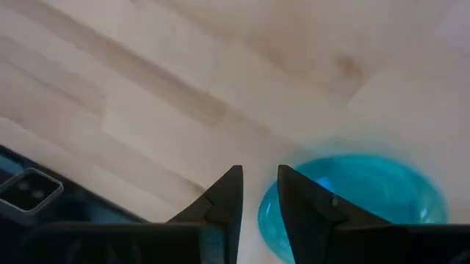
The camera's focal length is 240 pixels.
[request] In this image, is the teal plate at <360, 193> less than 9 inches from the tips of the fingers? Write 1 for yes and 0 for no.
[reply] 1
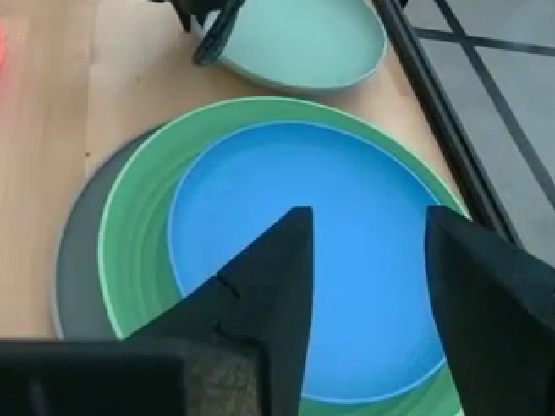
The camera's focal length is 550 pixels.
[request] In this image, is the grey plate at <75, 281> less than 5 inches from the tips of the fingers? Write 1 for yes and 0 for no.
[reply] 0
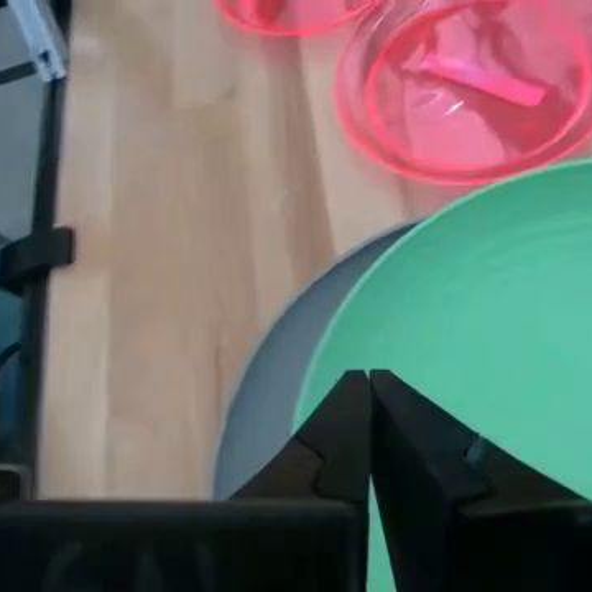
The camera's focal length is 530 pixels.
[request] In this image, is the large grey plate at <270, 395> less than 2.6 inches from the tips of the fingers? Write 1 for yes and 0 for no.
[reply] 0
